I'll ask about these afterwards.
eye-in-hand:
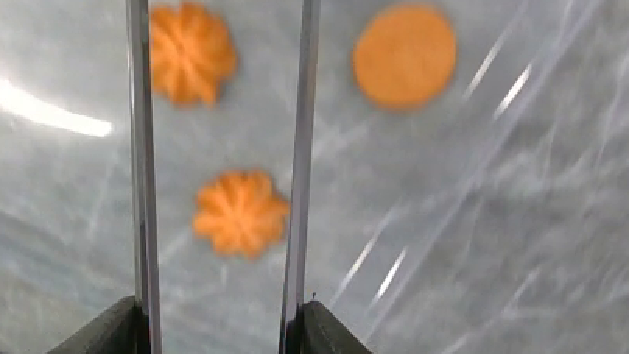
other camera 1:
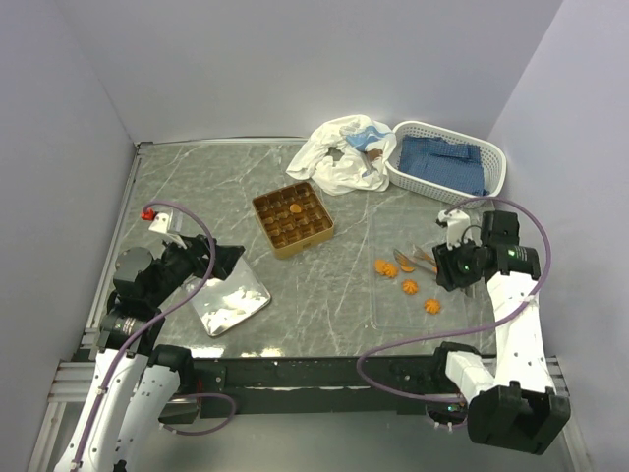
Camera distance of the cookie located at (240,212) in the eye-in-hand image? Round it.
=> 0.28 meters
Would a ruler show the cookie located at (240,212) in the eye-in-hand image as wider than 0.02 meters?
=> yes
